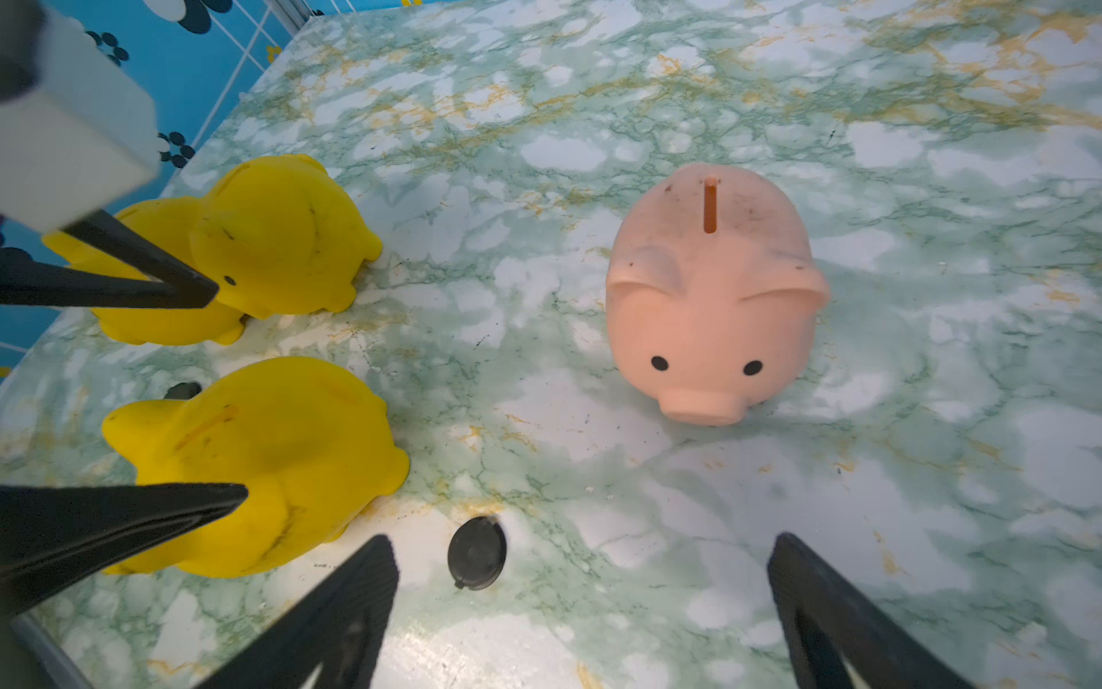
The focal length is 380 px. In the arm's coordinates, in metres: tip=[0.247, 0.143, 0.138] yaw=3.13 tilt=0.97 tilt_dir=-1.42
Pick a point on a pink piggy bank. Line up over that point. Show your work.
Pink piggy bank: pixel (710, 287)
Going straight down, the gripper lands at: (627, 556)
Offset right in the picture ≈ 0.047 m
Offset up in the picture ≈ 0.086 m
Picture right, in the arm's axes = (cos(yaw), sin(yaw)) = (cos(3.13), sin(3.13)) = (-1.000, 0.012)
Picture up, in the arm's axes = (-sin(yaw), cos(yaw)) = (-0.012, -1.000)
Move = offset right × picture right + offset up × picture up = 0.047 × (-1.000, 0.012) + 0.086 × (-0.012, -1.000) = (-0.048, -0.085) m
Target = tip + move = (0.247, 0.143) + (-0.048, -0.085) = (0.199, 0.058) m
Distance to move = √((-0.048)² + (-0.085)²) = 0.098 m
Already lined up (within 0.02 m)? 0.098 ≥ 0.02, so no
